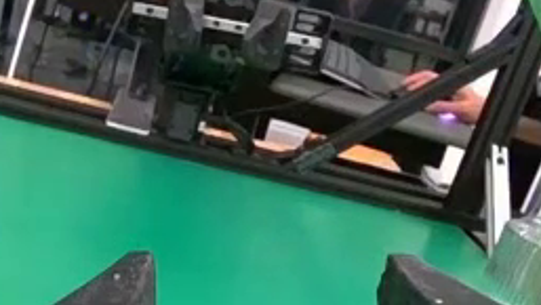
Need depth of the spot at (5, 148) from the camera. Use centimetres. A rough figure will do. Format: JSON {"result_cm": 63}
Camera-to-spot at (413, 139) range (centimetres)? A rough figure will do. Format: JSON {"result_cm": 107}
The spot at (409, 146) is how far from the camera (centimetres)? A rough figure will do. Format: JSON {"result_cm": 107}
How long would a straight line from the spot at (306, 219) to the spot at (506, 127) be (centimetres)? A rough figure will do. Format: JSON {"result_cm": 29}
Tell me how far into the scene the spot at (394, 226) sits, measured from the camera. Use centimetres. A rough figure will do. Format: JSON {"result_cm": 78}
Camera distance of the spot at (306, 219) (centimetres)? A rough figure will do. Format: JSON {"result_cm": 71}
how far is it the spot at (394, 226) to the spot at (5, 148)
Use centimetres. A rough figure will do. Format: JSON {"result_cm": 43}
